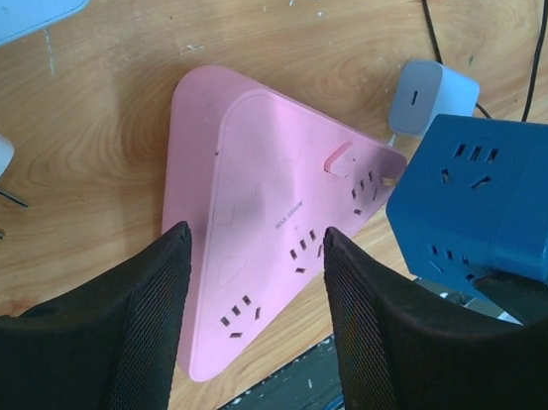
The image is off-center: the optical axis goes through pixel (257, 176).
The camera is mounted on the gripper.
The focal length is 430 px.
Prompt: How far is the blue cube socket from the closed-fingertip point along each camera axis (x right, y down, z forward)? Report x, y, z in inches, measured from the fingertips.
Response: [3.3, -0.3, 0.3]

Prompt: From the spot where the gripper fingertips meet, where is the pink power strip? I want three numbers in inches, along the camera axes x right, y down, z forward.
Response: [0.3, -0.8, 0.5]

